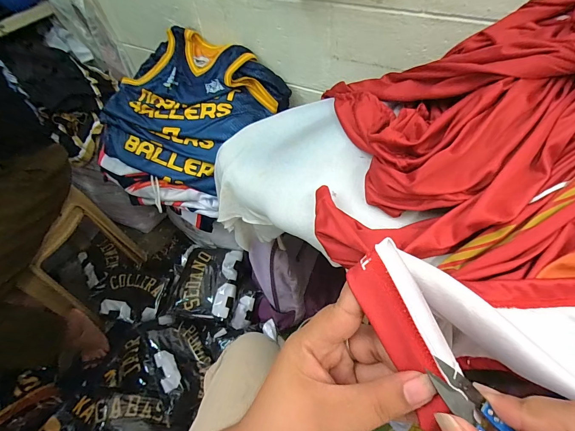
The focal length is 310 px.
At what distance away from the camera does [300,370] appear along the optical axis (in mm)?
188

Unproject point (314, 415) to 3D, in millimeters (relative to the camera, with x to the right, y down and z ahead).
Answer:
(14, 108, 170)

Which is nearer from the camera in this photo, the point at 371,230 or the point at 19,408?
the point at 371,230

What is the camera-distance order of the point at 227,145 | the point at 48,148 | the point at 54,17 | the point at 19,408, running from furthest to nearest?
the point at 54,17 > the point at 19,408 > the point at 48,148 > the point at 227,145

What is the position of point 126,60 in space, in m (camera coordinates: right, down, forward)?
(-0.573, -0.553, 1.118)

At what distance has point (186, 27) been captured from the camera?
854 millimetres

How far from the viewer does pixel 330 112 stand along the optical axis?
1.691ft

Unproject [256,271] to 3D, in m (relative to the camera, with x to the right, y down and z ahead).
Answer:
(-0.084, 0.152, 0.852)

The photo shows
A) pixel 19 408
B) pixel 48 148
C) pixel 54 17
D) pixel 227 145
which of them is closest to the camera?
pixel 227 145

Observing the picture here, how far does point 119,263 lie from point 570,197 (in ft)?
4.002

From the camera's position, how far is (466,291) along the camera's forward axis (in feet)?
0.681

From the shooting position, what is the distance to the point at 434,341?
17.0 cm

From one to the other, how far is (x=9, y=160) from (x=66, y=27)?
2.478 ft

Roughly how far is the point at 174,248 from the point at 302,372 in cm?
109.2

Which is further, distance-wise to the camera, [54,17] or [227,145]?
[54,17]

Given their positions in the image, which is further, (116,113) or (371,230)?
(116,113)

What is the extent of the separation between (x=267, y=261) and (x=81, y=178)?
0.806 meters

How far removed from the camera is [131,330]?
1.048 meters

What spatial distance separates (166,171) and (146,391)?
613mm

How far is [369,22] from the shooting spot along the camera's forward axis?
63.9cm

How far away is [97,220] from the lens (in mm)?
1008

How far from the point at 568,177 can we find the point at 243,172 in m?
0.399

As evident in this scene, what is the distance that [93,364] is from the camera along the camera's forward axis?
39.03 inches
